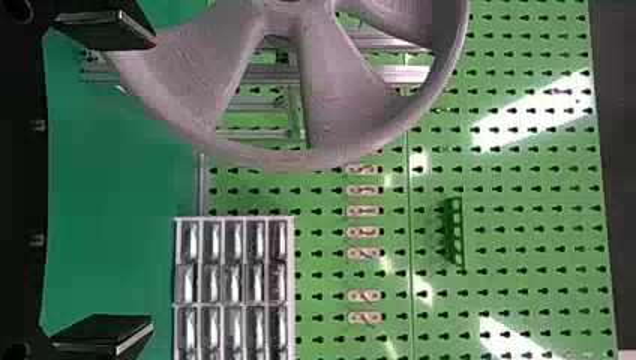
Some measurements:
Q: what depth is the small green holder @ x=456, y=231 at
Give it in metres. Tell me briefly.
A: Roughly 0.741 m.
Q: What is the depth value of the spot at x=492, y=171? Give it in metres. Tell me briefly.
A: 0.799 m.
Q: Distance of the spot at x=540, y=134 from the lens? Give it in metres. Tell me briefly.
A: 0.811 m from the camera.
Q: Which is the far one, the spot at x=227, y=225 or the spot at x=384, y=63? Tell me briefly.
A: Farther: the spot at x=384, y=63
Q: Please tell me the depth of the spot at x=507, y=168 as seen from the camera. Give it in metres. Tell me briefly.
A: Approximately 0.801 m.
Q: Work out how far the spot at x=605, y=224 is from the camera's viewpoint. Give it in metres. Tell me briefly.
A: 0.797 m, roughly.
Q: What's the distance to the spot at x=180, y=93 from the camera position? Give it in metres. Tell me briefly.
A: Approximately 0.244 m.
